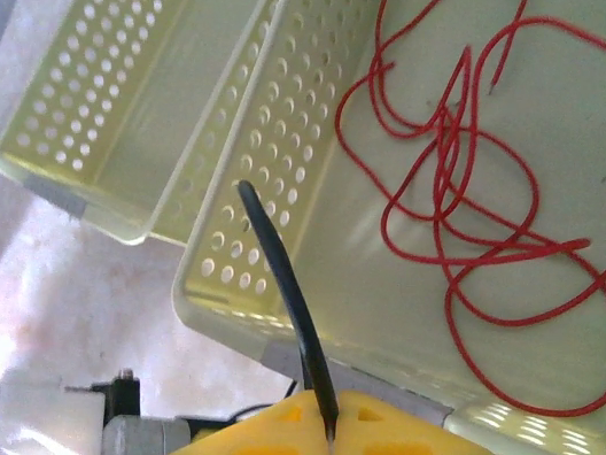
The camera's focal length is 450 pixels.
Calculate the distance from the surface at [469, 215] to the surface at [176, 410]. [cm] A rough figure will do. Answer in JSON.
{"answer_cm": 23}
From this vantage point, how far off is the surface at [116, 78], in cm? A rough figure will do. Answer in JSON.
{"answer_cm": 41}
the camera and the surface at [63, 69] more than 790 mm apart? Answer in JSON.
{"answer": false}
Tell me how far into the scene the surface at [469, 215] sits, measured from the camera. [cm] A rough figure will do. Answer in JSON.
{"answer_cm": 25}
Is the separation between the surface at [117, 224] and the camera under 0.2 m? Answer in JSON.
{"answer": false}
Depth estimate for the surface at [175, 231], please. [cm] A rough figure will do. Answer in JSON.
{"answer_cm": 27}
